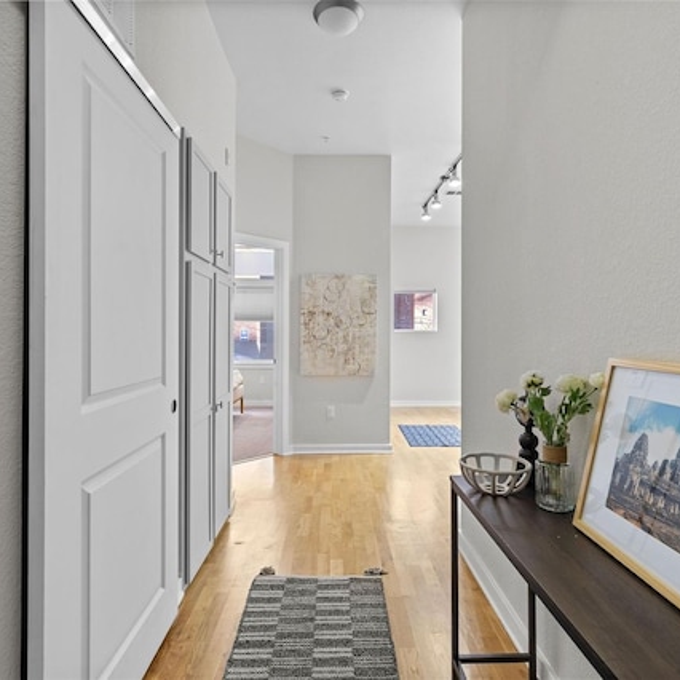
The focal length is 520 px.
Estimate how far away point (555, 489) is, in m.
1.41
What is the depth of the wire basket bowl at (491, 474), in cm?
153.2
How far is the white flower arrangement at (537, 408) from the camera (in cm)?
143.2
